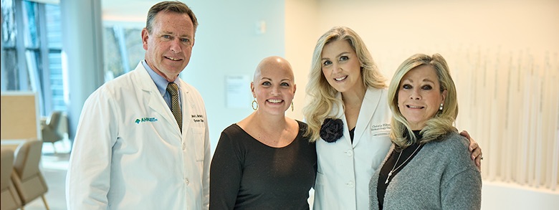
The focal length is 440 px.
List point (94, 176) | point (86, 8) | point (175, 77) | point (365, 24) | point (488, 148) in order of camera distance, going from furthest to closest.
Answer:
point (365, 24)
point (488, 148)
point (86, 8)
point (175, 77)
point (94, 176)

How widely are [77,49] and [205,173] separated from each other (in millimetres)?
1857

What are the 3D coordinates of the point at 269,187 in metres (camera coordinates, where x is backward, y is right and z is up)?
(-1.84, -0.04, -0.34)

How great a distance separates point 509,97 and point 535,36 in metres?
0.61

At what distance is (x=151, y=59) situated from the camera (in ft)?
6.28

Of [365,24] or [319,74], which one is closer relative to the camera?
[319,74]

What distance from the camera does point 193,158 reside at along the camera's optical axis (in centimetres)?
197

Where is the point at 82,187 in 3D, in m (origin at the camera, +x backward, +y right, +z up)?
(-1.69, -0.76, -0.32)

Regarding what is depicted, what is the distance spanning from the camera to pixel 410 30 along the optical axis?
15.2 ft

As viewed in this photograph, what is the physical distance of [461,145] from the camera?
5.36 ft

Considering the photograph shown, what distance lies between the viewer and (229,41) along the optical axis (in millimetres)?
4992

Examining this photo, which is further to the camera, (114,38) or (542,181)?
(114,38)

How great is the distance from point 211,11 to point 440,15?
2493 mm

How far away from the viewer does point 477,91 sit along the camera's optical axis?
411 cm

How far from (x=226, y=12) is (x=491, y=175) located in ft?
10.6

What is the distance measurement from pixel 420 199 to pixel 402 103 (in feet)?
1.33

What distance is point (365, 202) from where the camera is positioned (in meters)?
2.04

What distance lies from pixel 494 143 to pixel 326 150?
2.68 m

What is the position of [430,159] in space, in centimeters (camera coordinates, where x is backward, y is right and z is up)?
(-167, 57, -21)

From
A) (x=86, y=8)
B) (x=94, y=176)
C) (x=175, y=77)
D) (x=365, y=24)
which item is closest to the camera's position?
(x=94, y=176)

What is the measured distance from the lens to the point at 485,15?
165 inches

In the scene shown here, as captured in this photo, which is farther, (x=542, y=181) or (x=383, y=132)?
(x=542, y=181)

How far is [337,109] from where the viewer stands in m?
2.17
